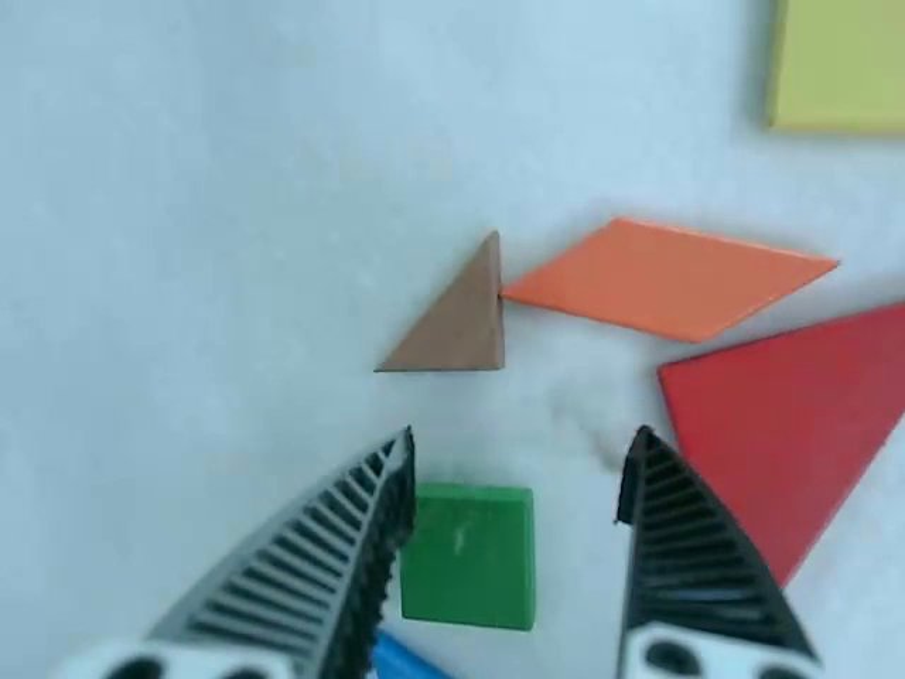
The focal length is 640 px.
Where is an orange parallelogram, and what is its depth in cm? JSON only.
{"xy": [666, 276], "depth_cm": 14.9}
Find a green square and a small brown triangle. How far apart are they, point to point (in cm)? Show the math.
Green square: at (470, 555), depth ≈ 16.6 cm
Small brown triangle: at (461, 317), depth ≈ 16.6 cm
Difference across the image ≈ 6.2 cm
Depth difference = 16.6 - 16.6 = 0.0 cm
Total distance = sqrt(difference across the image^2 + depth difference^2) = sqrt(6.2^2 + 0.0^2) = 6.2 cm
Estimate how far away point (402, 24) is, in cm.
16.8
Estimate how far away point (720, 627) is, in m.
0.081
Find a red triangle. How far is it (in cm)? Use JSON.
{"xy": [786, 416], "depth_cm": 14.4}
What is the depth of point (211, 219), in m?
0.187
